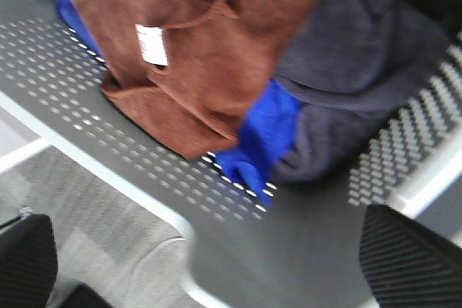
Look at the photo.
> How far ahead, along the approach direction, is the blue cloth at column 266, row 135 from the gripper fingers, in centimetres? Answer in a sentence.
The axial distance from the jaws to the blue cloth at column 266, row 135 is 17.5 centimetres.
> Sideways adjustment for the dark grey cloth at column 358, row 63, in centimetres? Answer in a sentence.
The TCP must translate sideways to align with the dark grey cloth at column 358, row 63, by 9.7 centimetres right.
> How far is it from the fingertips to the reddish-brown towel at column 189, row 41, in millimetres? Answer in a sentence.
The gap from the gripper tips to the reddish-brown towel at column 189, row 41 is around 191 millimetres.
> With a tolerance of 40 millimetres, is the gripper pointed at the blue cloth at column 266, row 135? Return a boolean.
false
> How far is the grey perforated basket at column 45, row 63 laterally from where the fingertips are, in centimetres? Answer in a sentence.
With respect to the gripper tips, the lateral displacement of the grey perforated basket at column 45, row 63 is 12.3 centimetres left.
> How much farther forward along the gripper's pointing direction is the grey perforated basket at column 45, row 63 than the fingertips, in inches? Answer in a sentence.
The forward offset of the grey perforated basket at column 45, row 63 from the gripper's fingertips along the gripper's pointing direction is 8.5 inches.
